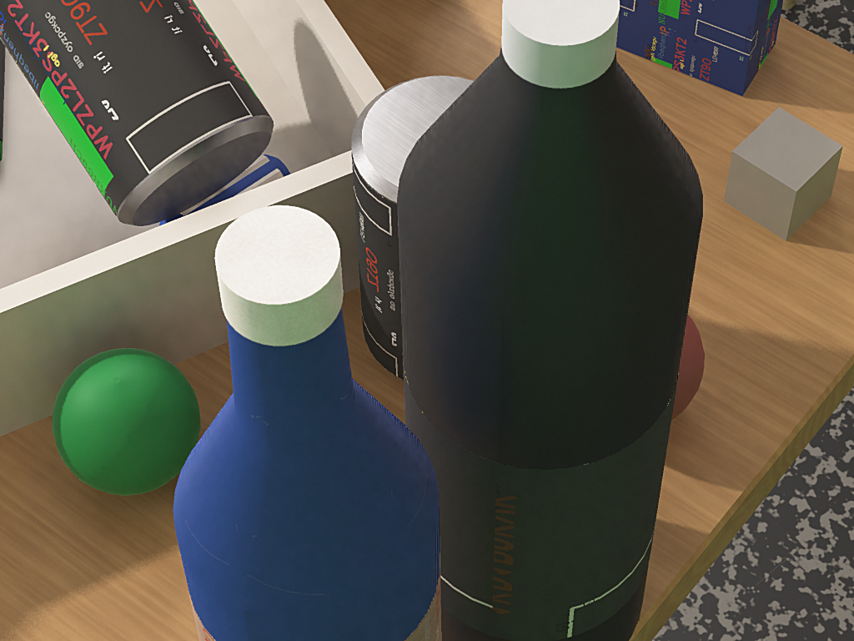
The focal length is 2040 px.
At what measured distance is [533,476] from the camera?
626 mm

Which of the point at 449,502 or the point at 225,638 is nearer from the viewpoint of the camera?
the point at 225,638

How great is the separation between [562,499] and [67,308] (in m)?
0.23

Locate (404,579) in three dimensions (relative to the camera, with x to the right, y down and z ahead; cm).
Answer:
(-0.6, 7.2, 56.7)

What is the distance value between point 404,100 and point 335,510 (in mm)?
251

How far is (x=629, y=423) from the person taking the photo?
0.62 metres

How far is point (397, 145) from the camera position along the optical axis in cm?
74.3

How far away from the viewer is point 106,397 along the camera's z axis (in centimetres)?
75.9

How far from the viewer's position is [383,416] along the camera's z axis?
1.835 ft

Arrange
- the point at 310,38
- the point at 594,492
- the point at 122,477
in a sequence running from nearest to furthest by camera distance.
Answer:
the point at 594,492
the point at 122,477
the point at 310,38

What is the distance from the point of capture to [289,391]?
50.9 centimetres

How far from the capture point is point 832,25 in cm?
211.7

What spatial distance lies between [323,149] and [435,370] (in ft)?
1.02

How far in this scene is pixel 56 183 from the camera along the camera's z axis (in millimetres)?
889

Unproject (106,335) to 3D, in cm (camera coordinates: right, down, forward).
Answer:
(-12.6, 0.6, 80.0)

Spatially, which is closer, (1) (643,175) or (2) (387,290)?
(1) (643,175)

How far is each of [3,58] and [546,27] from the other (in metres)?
0.47
